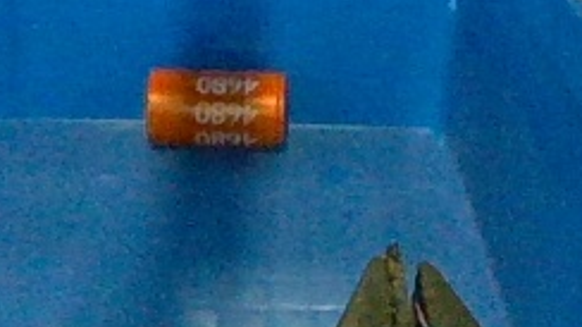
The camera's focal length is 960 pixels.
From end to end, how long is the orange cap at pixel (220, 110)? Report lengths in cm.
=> 8.0 cm
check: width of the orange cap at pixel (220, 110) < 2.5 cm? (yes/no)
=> No
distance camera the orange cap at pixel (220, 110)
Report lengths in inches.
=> 21.4 in
